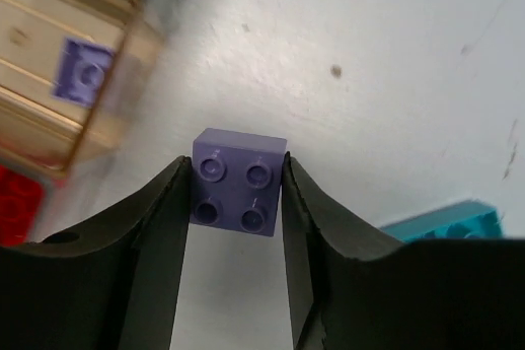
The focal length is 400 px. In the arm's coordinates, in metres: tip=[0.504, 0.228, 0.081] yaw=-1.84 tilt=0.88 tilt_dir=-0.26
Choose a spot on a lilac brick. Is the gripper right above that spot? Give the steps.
Lilac brick: pixel (238, 196)
Spot straight below the gripper: (236, 166)
Gap right in the image ≈ 0.001 m
Gap up in the image ≈ -0.010 m
Image right, in the arm's axes = (cos(yaw), sin(yaw)) = (cos(-1.84), sin(-1.84)) = (-0.266, -0.964)
Image up, in the arm's axes = (-sin(yaw), cos(yaw)) = (0.964, -0.266)
Move = gap right × image right + gap up × image up = 0.001 × (-0.266, -0.964) + (-0.010) × (0.964, -0.266) = (-0.010, 0.002) m
New position = tip + move = (0.504, 0.228) + (-0.010, 0.002) = (0.494, 0.230) m
Distance to move = √((-0.010)² + 0.002²) = 0.010 m
Lined up (within 0.02 m)? 0.010 < 0.02, so yes
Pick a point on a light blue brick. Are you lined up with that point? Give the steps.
Light blue brick: pixel (445, 221)
Spot straight below the gripper: (236, 166)
Gap right in the image ≈ 0.106 m
Gap up in the image ≈ -0.034 m
Image right, in the arm's axes = (cos(yaw), sin(yaw)) = (cos(-1.84), sin(-1.84)) = (-0.266, -0.964)
Image up, in the arm's axes = (-sin(yaw), cos(yaw)) = (0.964, -0.266)
Move = gap right × image right + gap up × image up = 0.106 × (-0.266, -0.964) + (-0.034) × (0.964, -0.266) = (-0.061, -0.093) m
New position = tip + move = (0.504, 0.228) + (-0.061, -0.093) = (0.443, 0.135) m
Distance to move = √((-0.061)² + (-0.093)²) = 0.111 m
Lined up (within 0.02 m)? 0.111 ≥ 0.02, so no
